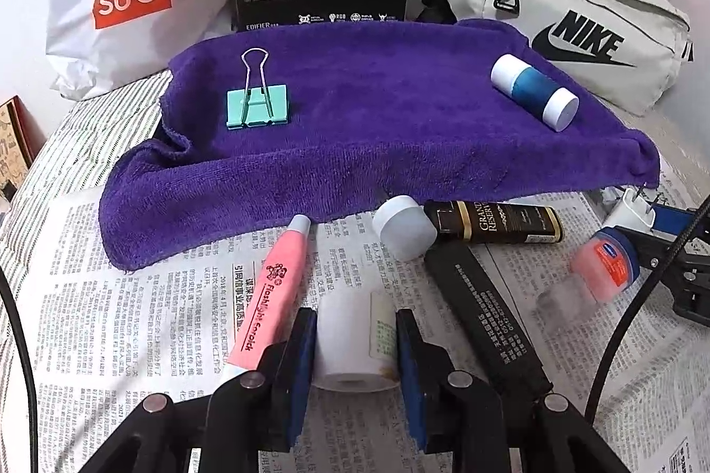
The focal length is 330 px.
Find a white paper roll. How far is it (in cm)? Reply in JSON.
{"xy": [357, 321], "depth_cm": 10.2}
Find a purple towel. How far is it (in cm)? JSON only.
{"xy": [395, 109], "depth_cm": 21.8}
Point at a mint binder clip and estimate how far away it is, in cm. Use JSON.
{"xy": [259, 106], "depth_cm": 19.7}
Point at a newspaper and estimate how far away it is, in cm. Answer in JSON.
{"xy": [110, 337], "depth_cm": 11.4}
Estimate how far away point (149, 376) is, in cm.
10.7
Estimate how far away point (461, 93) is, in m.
0.242
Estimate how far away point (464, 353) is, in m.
0.120
